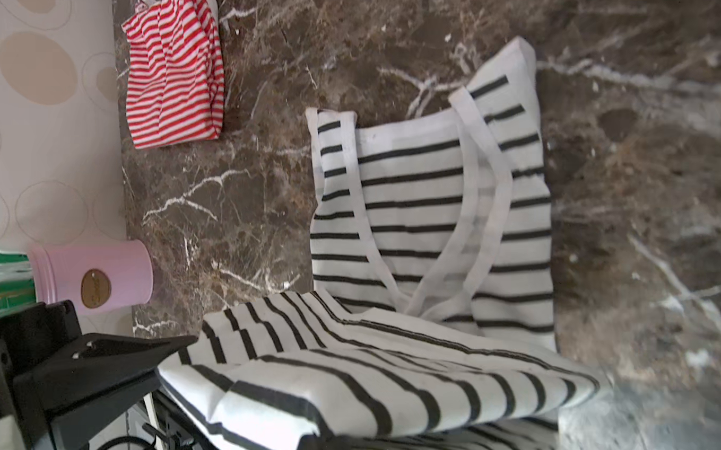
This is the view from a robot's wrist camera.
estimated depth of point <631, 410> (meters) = 0.21
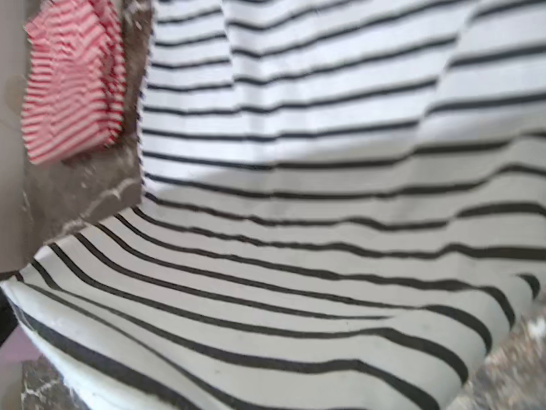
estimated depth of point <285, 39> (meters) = 0.32
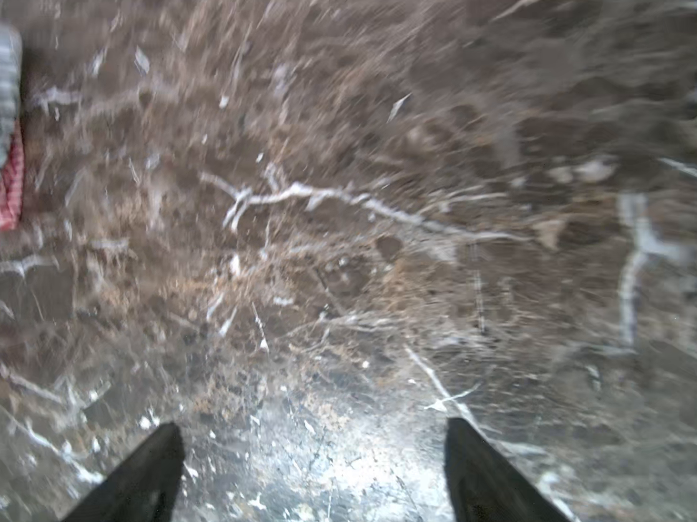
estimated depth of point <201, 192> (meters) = 0.24
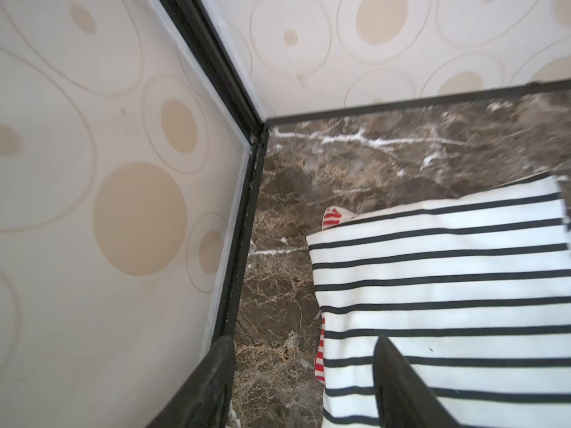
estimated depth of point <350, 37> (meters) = 0.30
